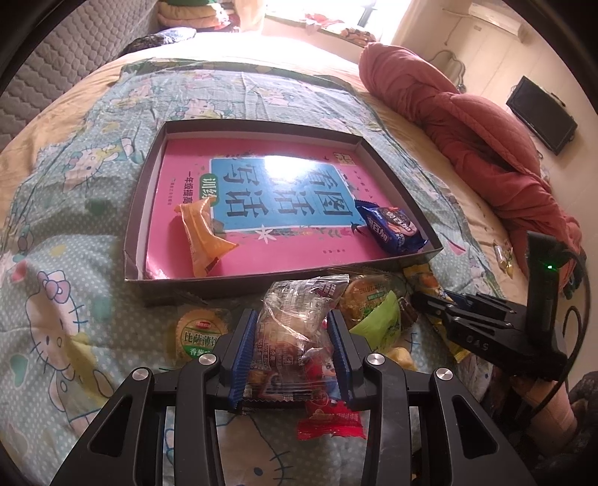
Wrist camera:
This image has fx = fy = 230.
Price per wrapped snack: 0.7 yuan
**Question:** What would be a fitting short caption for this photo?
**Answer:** Gripper reaching among wrapped snacks

**Question:** quick q: the orange packet at x=201, y=236 farther from cam than the pink book cover at x=299, y=239?
**Answer:** no

**Question:** Please compute the straight-line distance between the pink book cover at x=299, y=239 and the shallow grey tray at x=261, y=278. Report lengths in m.
**Answer:** Approximately 0.072 meters.

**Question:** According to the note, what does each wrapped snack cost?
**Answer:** 0.7 yuan

**Question:** Quick one: depth of point x=244, y=208 in m?
**Answer:** 0.212 meters, roughly.

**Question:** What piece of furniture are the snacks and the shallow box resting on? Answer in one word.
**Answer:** Bed

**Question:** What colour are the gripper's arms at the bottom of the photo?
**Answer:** The gripper's arms are mostly black.

**Question:** Does the shallow grey tray at x=261, y=278 or the dark blue biscuit packet at x=392, y=230 sit farther from the camera?
**Answer:** The dark blue biscuit packet is further.

